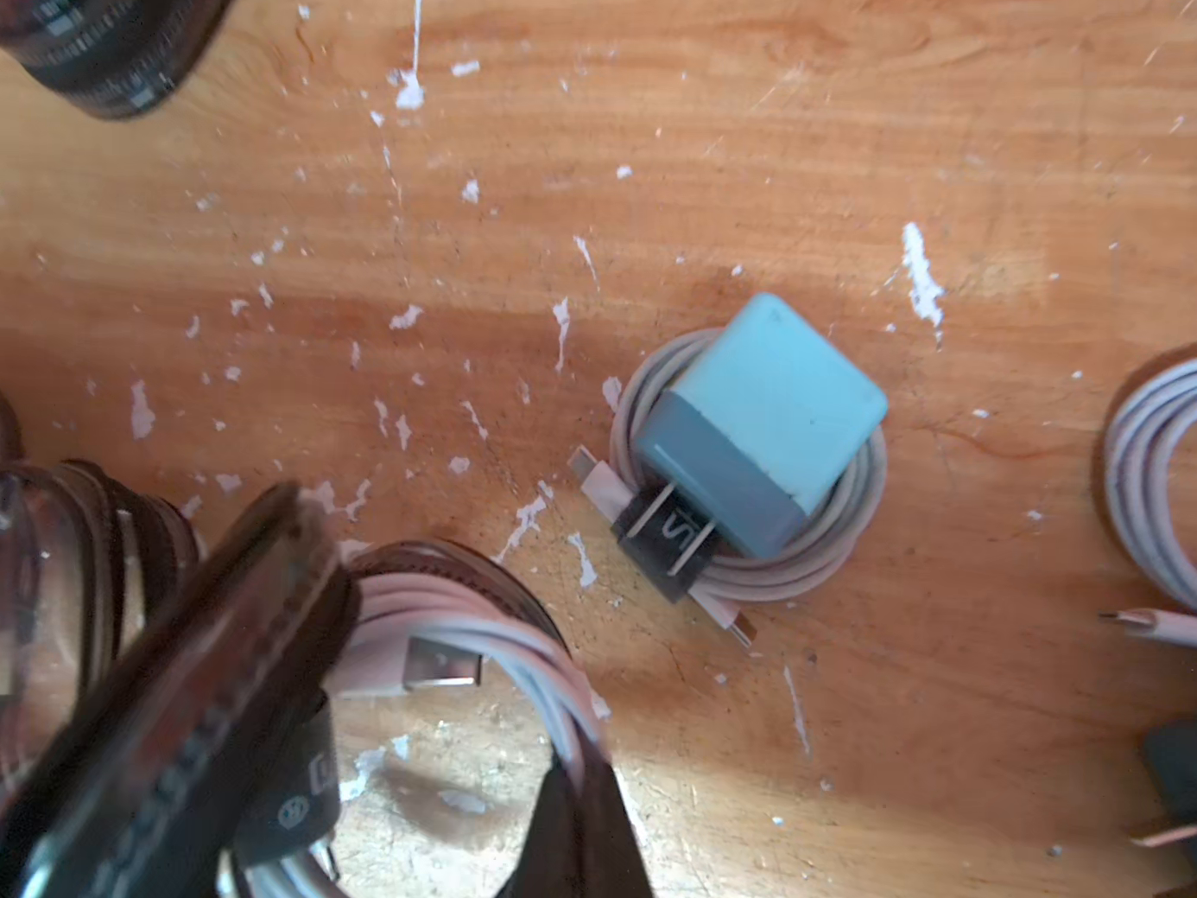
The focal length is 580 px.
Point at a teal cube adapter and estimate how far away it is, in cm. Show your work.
Position in the image: (757, 427)
Opposite edges: (693, 504), (835, 349)
Apparent size = √((835 − 693)² + (504 − 349)²) = 210 px
Physical size ≈ 4.6 cm
Distance = focal length × physical size / apparent size = 580 × 4.6 / 210 = 12.7 cm
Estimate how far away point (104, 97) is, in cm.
21.4
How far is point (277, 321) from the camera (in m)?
0.200
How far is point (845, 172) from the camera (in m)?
0.170
